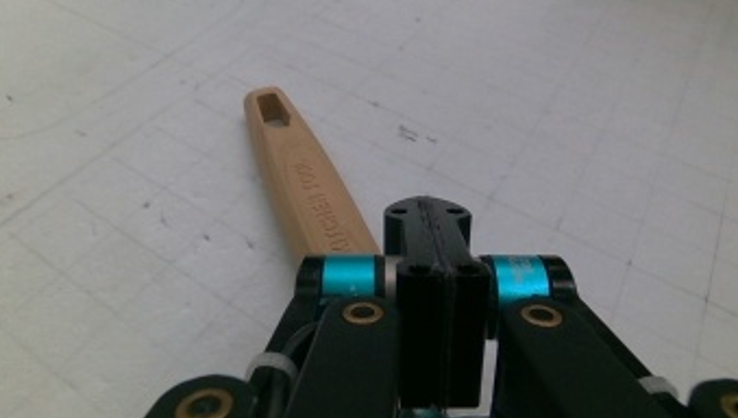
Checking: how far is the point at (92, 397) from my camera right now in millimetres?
approximately 114 mm
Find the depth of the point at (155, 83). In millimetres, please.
approximately 193 mm
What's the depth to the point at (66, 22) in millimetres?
approximately 219 mm
